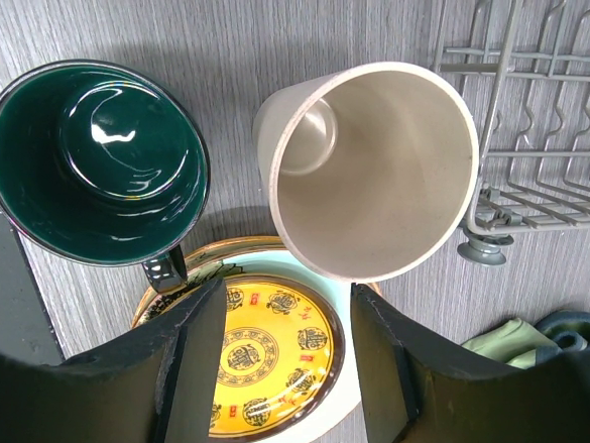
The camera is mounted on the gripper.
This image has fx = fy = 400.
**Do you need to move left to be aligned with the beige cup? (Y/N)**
N.

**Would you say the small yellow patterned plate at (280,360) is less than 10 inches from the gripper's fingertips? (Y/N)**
Y.

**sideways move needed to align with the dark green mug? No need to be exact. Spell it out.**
Five inches left.

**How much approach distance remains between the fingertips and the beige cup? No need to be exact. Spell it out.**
Four inches.

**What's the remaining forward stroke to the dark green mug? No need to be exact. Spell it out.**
Four inches.

